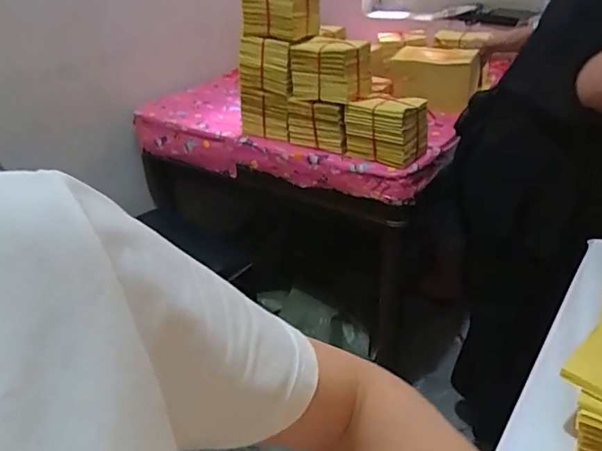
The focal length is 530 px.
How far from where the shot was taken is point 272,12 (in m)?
1.323

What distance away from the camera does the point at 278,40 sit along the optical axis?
4.425 feet

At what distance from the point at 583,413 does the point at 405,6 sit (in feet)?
7.193

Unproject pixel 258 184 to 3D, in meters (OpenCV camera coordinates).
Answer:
(-0.121, -0.120, 1.544)

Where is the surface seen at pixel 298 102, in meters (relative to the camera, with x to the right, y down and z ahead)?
(-0.006, -0.319, 1.384)

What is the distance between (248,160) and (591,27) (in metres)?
0.906

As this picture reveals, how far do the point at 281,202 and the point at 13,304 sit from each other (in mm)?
1326

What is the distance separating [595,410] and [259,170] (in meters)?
1.176

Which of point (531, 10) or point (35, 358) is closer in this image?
point (35, 358)

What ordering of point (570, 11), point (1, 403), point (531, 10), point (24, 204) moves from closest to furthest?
point (1, 403) < point (24, 204) < point (570, 11) < point (531, 10)

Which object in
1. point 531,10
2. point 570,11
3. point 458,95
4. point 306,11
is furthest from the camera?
point 531,10

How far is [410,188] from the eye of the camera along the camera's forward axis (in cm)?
127.3

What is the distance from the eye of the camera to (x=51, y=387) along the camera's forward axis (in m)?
0.177

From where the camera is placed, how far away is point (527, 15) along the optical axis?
189.0 cm

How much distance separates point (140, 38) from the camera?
1.764 metres

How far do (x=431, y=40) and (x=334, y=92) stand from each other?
62.0cm

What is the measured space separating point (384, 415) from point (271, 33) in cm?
120.3

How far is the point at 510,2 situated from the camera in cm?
198.4

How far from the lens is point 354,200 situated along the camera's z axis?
1357 millimetres

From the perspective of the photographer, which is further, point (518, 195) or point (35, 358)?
point (518, 195)

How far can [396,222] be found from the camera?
51.30 inches

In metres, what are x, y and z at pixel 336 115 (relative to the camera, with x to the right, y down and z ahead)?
(0.090, -0.276, 1.327)

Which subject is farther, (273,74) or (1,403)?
(273,74)
